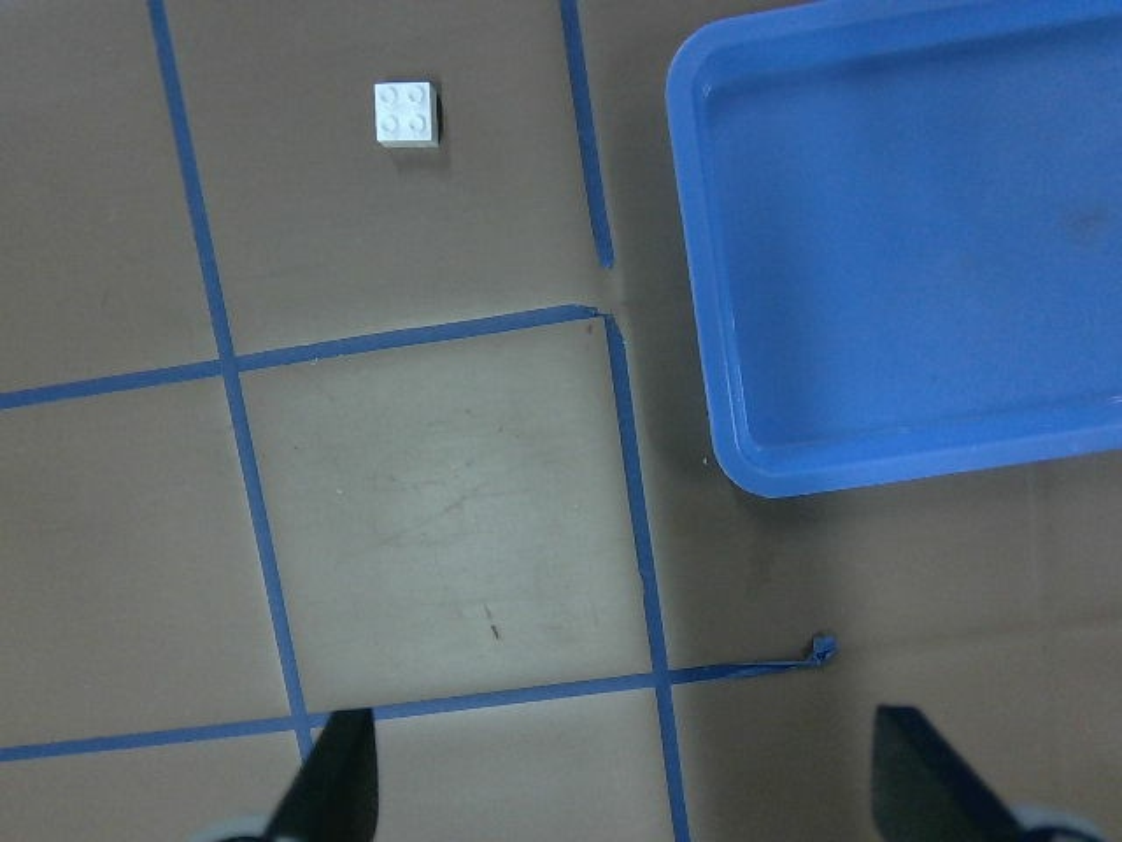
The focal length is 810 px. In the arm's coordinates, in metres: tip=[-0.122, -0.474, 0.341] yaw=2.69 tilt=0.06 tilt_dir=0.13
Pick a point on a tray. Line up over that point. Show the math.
Tray: at (898, 167)
Going straight down, the gripper lands at: (615, 437)
Gap right in the image ≈ 0.164 m
Gap up in the image ≈ 0.159 m
Image right, in the arm's axes = (cos(yaw), sin(yaw)) = (cos(2.69), sin(2.69)) = (-0.900, 0.436)
Image up, in the arm's axes = (-sin(yaw), cos(yaw)) = (-0.436, -0.900)
Move = gap right * image right + gap up * image up = 0.164 * (-0.900, 0.436) + 0.159 * (-0.436, -0.900) = (-0.217, -0.072) m
New position = tip + move = (-0.122, -0.474) + (-0.217, -0.072) = (-0.339, -0.546) m
Length of the move = sqrt((-0.217)^2 + (-0.072)^2) = 0.229 m
Lined up before moving (within 0.02 m)? 0.229 >= 0.02, so no
